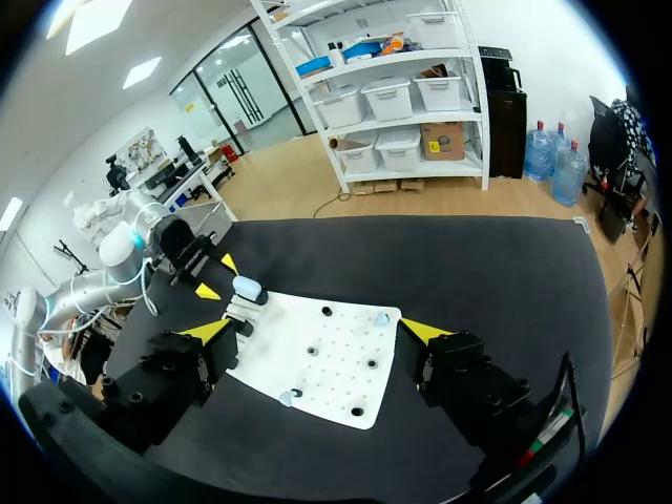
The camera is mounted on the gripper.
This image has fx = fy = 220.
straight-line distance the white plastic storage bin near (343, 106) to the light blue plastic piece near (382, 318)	1391 millimetres.
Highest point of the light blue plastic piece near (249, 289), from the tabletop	62 millimetres.
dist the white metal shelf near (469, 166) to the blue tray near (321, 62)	1276 millimetres.
